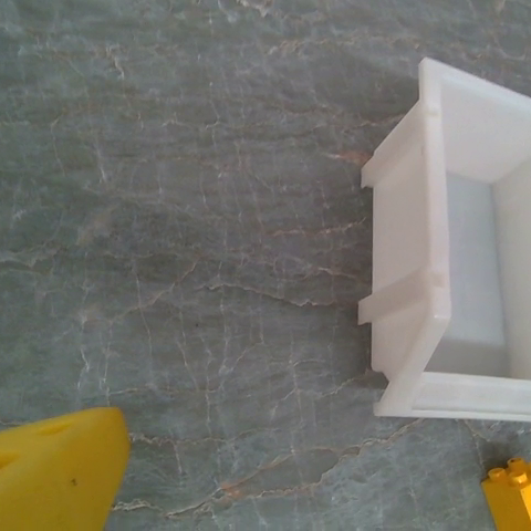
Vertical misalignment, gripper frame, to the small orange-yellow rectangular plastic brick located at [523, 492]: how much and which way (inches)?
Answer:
down by 5.2 in
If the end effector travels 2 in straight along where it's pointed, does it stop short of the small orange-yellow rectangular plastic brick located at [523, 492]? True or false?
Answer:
true
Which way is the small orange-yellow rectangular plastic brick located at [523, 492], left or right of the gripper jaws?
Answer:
right
